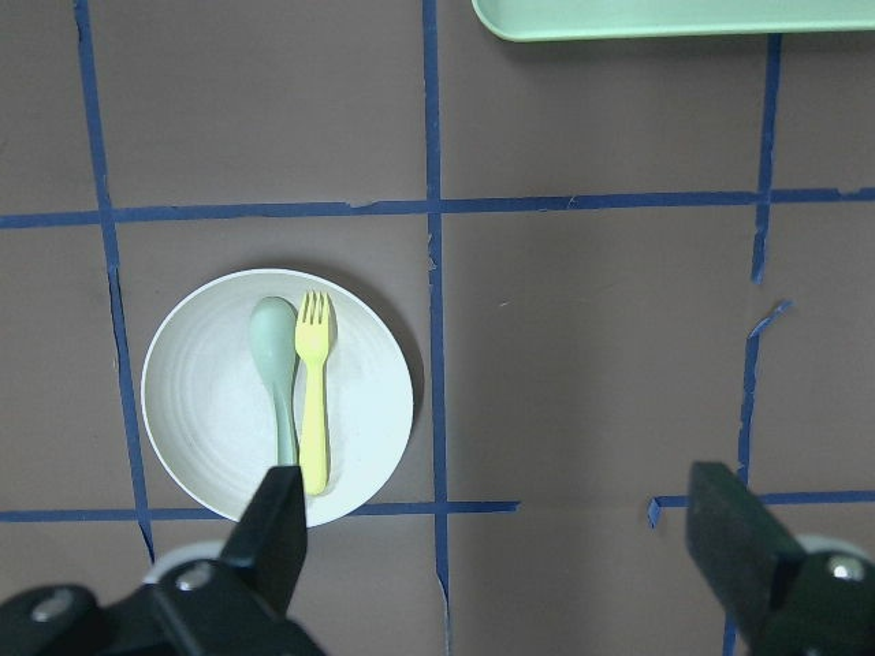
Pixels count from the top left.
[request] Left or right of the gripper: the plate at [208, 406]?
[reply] left
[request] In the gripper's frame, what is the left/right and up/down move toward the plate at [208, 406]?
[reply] 20.3 cm left; 9.1 cm down
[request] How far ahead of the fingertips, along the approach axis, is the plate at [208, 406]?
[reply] 31.6 cm
